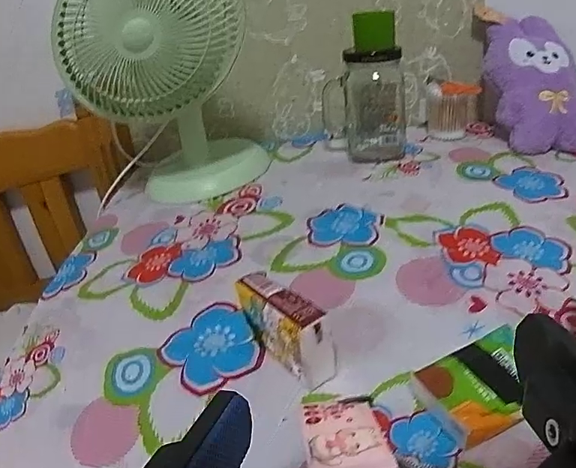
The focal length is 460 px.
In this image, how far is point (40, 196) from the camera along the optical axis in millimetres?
729

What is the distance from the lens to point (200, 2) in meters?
0.416

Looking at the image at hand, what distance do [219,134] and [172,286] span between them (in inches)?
14.18

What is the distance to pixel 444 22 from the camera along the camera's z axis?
59.8cm

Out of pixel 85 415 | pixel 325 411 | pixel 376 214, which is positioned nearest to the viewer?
pixel 325 411

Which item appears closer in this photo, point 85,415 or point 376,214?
point 85,415

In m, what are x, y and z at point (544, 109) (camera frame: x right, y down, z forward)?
(0.314, -0.166, 0.507)

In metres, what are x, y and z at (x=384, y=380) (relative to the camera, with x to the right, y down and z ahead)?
(0.057, 0.090, 0.270)

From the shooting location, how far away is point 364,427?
0.706 feet

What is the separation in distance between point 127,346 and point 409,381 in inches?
8.51

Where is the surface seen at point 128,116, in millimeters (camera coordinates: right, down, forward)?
(-183, -129, 483)

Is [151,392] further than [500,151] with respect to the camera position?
No

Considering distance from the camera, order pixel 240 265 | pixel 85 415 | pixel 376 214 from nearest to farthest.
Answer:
pixel 85 415, pixel 240 265, pixel 376 214

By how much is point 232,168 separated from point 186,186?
2.40 inches

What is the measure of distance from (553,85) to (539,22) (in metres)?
0.128

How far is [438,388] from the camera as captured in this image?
22.9 cm

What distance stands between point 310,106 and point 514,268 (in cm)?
43.1

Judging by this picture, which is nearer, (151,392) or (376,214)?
(151,392)

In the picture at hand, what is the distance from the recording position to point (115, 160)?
0.689 meters

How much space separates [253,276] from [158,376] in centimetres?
10.0

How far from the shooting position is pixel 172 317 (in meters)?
0.364

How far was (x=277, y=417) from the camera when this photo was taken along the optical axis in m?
0.262

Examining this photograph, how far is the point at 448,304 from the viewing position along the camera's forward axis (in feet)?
1.039
